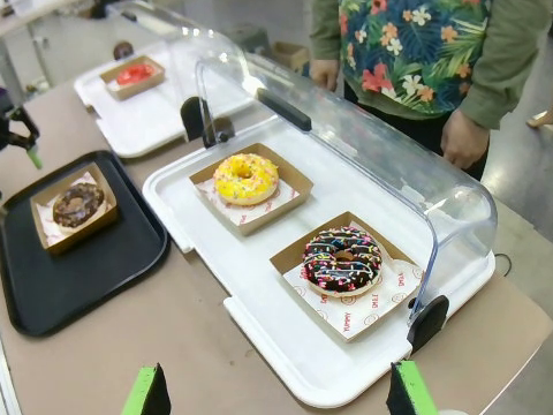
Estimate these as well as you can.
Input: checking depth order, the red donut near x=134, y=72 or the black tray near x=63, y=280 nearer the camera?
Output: The closer one is the black tray.
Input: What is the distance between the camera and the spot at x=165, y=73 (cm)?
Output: The camera is 90.9 centimetres from the spot at x=165, y=73.
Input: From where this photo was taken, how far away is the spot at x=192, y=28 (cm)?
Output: About 65.4 centimetres from the camera.
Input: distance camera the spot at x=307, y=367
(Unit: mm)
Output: Roughly 412 millimetres from the viewpoint.
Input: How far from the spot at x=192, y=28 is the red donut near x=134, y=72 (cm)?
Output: Around 32.5 centimetres.
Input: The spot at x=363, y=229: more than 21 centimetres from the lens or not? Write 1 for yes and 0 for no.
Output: 1
